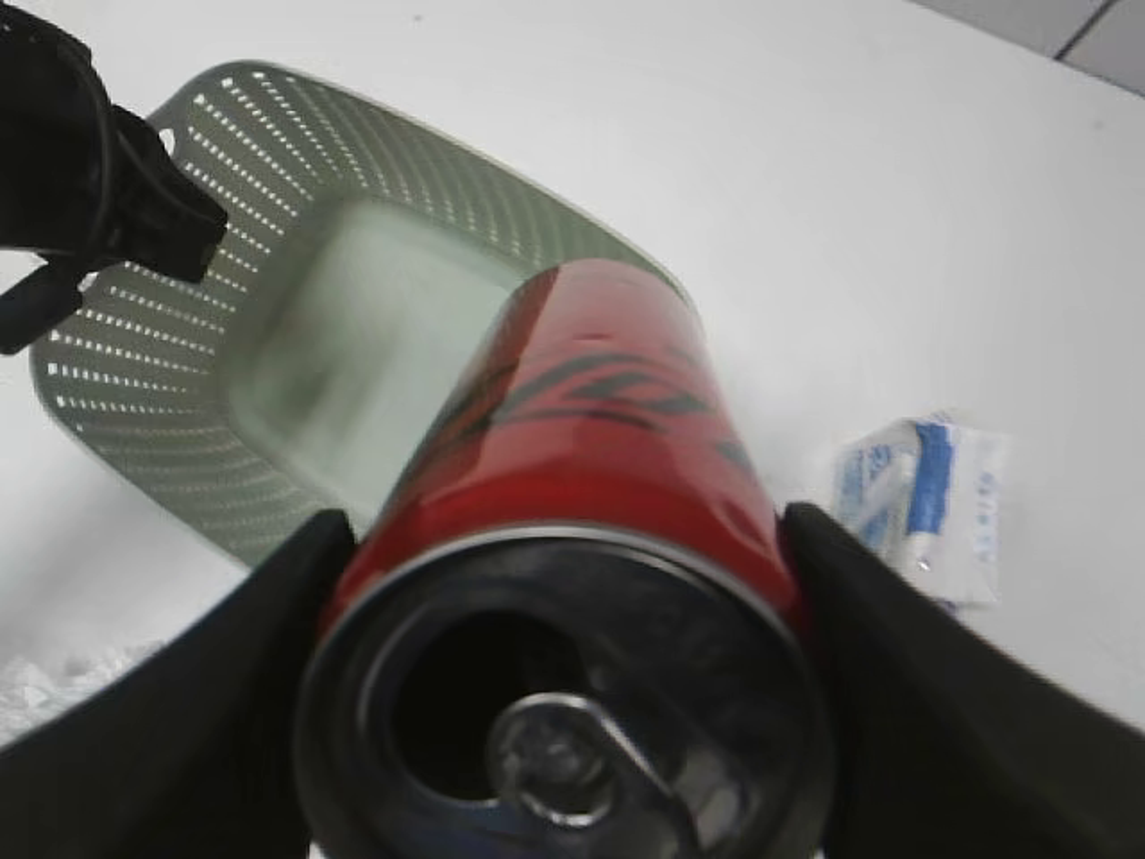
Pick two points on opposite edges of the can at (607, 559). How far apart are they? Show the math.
Actual span ≈ 4.5 cm
Opposite edges: (355, 559), (782, 559)
Span in the image = 782 - 355 = 427 px
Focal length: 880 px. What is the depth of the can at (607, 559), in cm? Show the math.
Distance from the camera = focal length * actual span / span in the image = 880 * 4.5 / 427 = 9.3 cm
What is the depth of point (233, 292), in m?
0.41
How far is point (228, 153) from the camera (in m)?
0.37
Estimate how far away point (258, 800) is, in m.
0.08
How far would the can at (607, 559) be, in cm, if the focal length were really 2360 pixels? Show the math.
Distance from the camera = focal length * actual span / span in the image = 2360 * 4.5 / 427 = 24.9 cm
